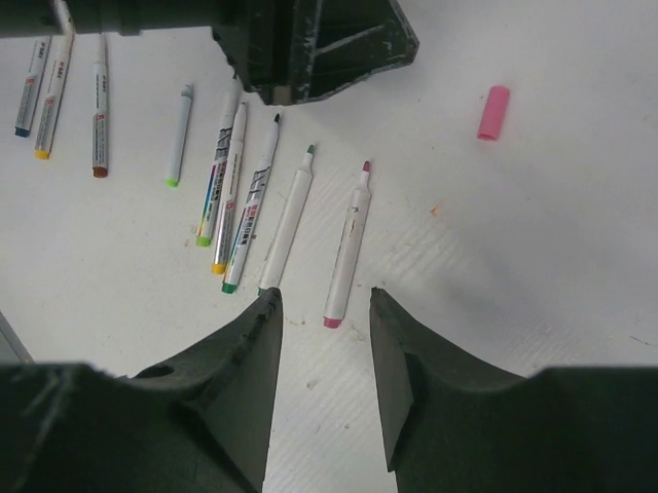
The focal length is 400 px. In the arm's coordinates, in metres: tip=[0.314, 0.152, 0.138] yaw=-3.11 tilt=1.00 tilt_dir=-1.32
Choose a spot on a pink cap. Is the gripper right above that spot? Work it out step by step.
Pink cap: pixel (499, 95)
Spot straight below the gripper: (386, 291)
Error right in the picture ≈ 0.072 m
Error up in the picture ≈ 0.119 m
Picture right, in the arm's axes = (cos(yaw), sin(yaw)) = (cos(-3.11), sin(-3.11)) = (-1.000, -0.032)
Picture up, in the arm's axes = (-sin(yaw), cos(yaw)) = (0.032, -1.000)
Move = error right · picture right + error up · picture up = 0.072 · (-1.000, -0.032) + 0.119 · (0.032, -1.000) = (-0.068, -0.121) m
Goal = tip + move = (0.314, 0.152) + (-0.068, -0.121) = (0.246, 0.031) m
Distance to move = √((-0.068)² + (-0.121)²) = 0.139 m
Lined up (within 0.02 m)? 0.139 ≥ 0.02, so no
